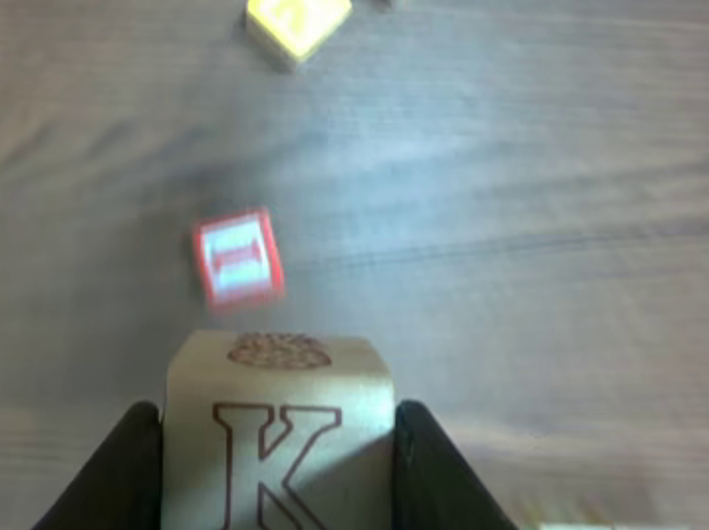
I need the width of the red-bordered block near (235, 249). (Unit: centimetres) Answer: 3.1
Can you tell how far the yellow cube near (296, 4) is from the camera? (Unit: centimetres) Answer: 24.5
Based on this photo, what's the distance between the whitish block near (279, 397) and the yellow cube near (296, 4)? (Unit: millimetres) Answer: 191
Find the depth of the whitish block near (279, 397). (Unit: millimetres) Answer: 84
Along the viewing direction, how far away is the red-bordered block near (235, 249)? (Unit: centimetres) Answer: 24.5
